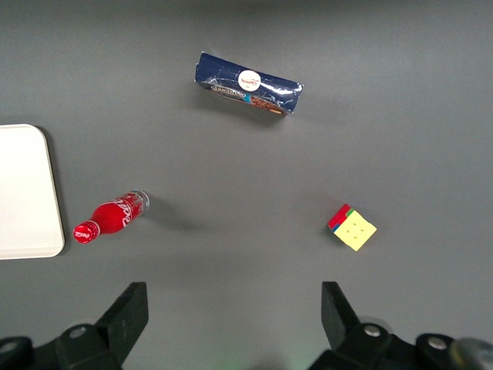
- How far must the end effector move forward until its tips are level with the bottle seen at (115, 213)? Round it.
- 12 in.
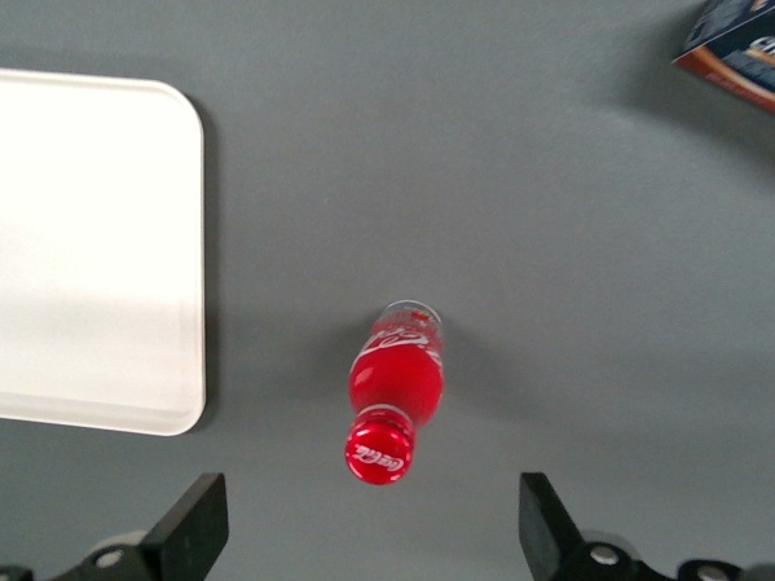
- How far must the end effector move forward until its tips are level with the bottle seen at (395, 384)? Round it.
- 4 in.
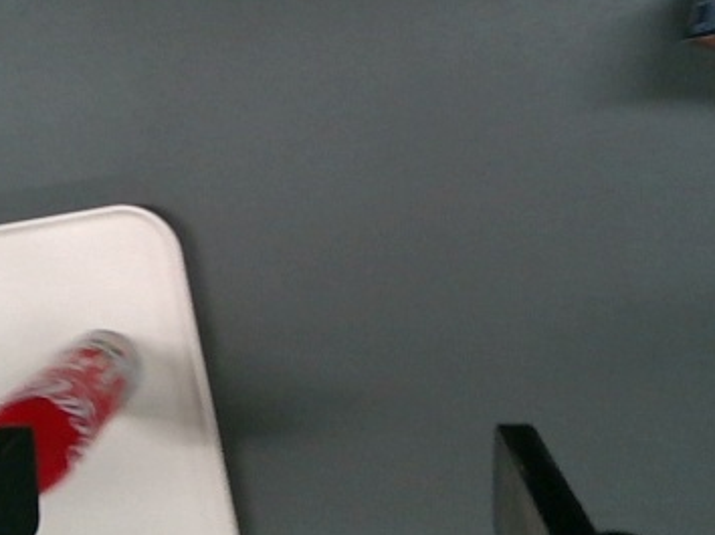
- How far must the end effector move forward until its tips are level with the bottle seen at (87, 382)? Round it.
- 10 in.
